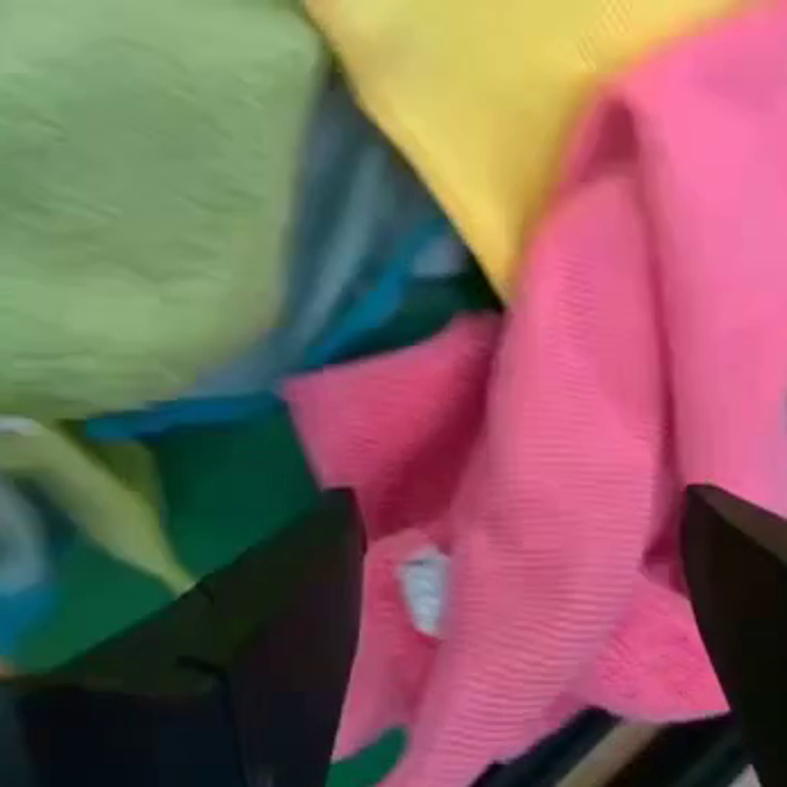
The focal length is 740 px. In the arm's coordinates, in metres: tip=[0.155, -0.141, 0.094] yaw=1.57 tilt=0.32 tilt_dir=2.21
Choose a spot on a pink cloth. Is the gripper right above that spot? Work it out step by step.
Pink cloth: pixel (519, 435)
Spot straight below the gripper: (404, 425)
Error right in the picture ≈ 0.021 m
Error up in the picture ≈ 0.002 m
Picture right, in the arm's axes = (cos(yaw), sin(yaw)) = (cos(1.57), sin(1.57)) = (0.001, 1.000)
Picture up, in the arm's axes = (-sin(yaw), cos(yaw)) = (-1.000, 0.001)
Move = error right × picture right + error up × picture up = 0.021 × (0.001, 1.000) + 0.002 × (-1.000, 0.001) = (-0.002, 0.021) m
Goal = tip + move = (0.155, -0.141) + (-0.002, 0.021) = (0.153, -0.120) m
Length of the move = √((-0.002)² + 0.021²) = 0.021 m
Lined up (within 0.02 m)? 0.021 ≥ 0.02, so no
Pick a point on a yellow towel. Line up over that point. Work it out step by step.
Yellow towel: pixel (478, 71)
Spot straight below the gripper: (404, 425)
Error right in the picture ≈ 0.016 m
Error up in the picture ≈ 0.086 m
Picture right, in the arm's axes = (cos(yaw), sin(yaw)) = (cos(1.57), sin(1.57)) = (0.001, 1.000)
Picture up, in the arm's axes = (-sin(yaw), cos(yaw)) = (-1.000, 0.001)
Move = error right × picture right + error up × picture up = 0.016 × (0.001, 1.000) + 0.086 × (-1.000, 0.001) = (-0.086, 0.016) m
Goal = tip + move = (0.155, -0.141) + (-0.086, 0.016) = (0.069, -0.125) m
Length of the move = √((-0.086)² + 0.016²) = 0.087 m
Lined up to begin with (within 0.02 m)? 0.087 ≥ 0.02, so no
